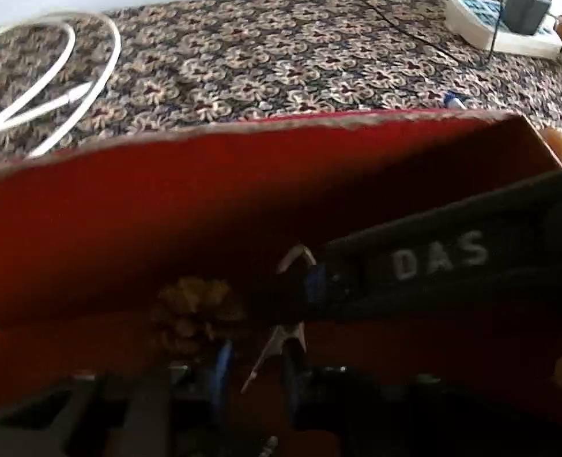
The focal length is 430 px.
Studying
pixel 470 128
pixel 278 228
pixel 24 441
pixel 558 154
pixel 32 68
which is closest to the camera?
pixel 24 441

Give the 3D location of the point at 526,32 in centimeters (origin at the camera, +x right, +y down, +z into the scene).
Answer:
(30.7, -24.5, 42.9)

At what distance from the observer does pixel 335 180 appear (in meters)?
0.184

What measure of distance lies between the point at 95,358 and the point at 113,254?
2.66 inches

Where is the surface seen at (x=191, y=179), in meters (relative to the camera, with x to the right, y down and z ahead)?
(-0.034, -0.018, 0.158)

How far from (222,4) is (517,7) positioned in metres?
0.353

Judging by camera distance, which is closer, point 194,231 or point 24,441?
point 24,441

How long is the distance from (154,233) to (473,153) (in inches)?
6.03

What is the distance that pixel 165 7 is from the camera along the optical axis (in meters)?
0.430

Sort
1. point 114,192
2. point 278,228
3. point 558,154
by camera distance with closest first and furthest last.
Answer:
1. point 114,192
2. point 278,228
3. point 558,154

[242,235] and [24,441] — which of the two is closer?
[24,441]

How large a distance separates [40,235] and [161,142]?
68 mm

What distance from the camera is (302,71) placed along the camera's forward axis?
0.378 meters

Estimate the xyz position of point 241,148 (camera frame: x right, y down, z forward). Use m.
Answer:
(-0.014, -0.029, 0.153)

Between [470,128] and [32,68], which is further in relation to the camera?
[32,68]

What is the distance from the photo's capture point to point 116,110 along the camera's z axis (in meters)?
0.323

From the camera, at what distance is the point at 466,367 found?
216 mm

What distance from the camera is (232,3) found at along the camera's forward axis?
44.5 cm

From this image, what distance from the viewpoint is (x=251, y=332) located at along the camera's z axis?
210mm

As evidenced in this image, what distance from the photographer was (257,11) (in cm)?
43.6

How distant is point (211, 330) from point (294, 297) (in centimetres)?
6.6

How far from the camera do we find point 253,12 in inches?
17.15

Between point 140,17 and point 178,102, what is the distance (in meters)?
0.164
